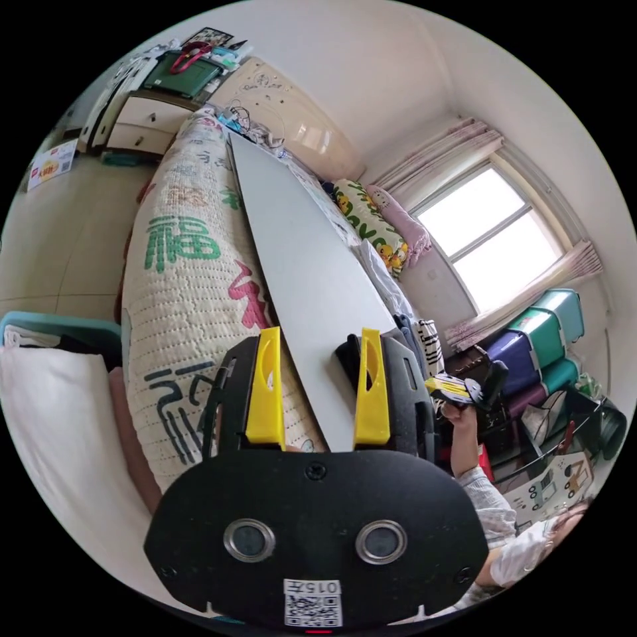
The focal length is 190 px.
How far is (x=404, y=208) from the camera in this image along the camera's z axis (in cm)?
185.4

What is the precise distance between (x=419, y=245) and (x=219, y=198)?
1.763m

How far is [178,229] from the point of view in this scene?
0.615 ft

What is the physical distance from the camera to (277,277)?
10.48 inches

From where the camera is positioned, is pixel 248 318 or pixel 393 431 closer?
pixel 393 431

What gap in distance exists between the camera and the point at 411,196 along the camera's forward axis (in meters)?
1.775

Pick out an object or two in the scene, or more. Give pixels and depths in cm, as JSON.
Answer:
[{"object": "printed quilt", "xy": [186, 265], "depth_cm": 17.4}, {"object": "bed", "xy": [189, 298], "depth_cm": 15.9}]

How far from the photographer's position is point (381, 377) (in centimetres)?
8.2

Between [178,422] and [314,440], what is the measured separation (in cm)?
13.4

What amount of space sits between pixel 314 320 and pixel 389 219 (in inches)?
70.52

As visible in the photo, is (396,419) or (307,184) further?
(307,184)

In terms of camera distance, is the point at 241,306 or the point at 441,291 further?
the point at 441,291

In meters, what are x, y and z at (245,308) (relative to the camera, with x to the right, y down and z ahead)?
(-0.087, -0.019, 0.207)

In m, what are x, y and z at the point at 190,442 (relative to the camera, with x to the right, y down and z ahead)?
(-0.102, 0.093, 0.107)

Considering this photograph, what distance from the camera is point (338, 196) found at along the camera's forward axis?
5.335ft

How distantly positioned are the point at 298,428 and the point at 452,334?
1.997 metres

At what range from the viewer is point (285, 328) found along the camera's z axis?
0.732 feet

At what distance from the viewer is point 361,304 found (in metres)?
0.481
